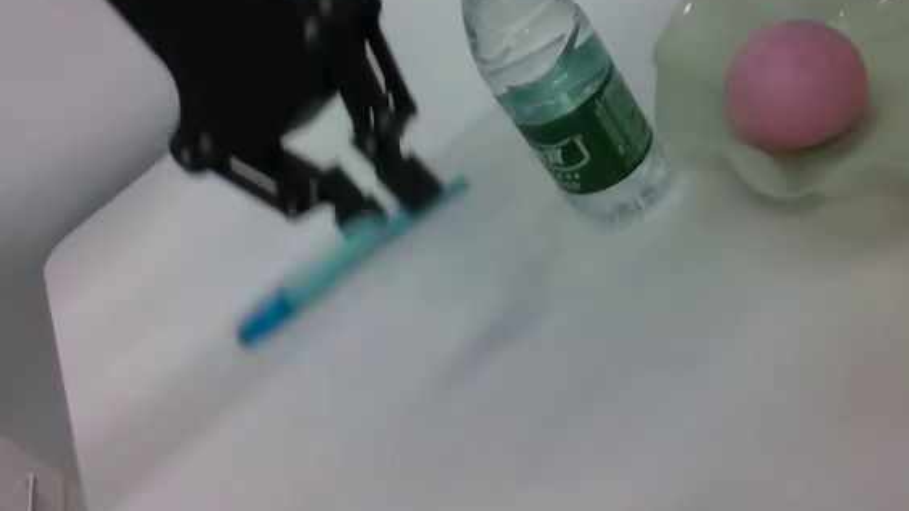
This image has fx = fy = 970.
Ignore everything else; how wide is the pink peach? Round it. Maybe 6 cm.
